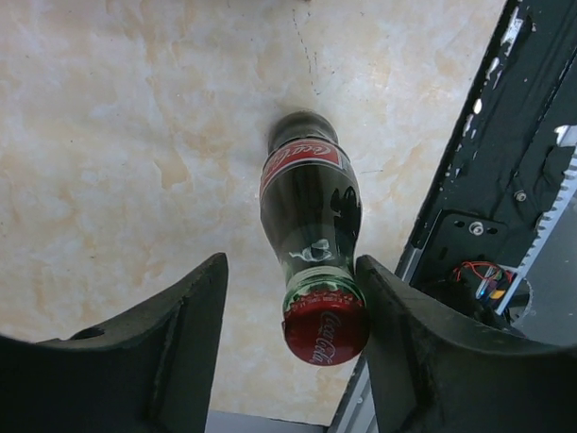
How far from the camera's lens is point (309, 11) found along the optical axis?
0.947ft

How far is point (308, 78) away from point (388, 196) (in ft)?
0.440

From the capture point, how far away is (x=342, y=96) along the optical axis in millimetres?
317

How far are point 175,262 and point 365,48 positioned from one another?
27.5 cm

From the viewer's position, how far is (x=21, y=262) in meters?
0.388

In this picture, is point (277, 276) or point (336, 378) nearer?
point (277, 276)

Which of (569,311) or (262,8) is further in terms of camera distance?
(569,311)

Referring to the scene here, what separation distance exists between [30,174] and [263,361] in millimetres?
323

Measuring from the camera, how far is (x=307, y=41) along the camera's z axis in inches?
11.74

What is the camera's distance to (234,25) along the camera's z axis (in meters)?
0.293

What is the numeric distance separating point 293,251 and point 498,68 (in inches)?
10.64

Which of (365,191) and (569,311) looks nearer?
(365,191)

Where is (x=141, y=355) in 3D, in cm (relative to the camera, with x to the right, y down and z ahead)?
(-2.7, 2.5, 6.7)

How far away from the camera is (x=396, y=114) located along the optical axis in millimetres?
323

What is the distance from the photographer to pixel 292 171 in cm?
18.7

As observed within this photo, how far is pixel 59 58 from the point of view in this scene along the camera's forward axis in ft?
0.993

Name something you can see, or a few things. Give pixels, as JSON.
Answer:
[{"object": "dark glass cola bottle", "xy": [309, 208]}]

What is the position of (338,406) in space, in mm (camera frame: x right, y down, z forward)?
(67, 255, 491)
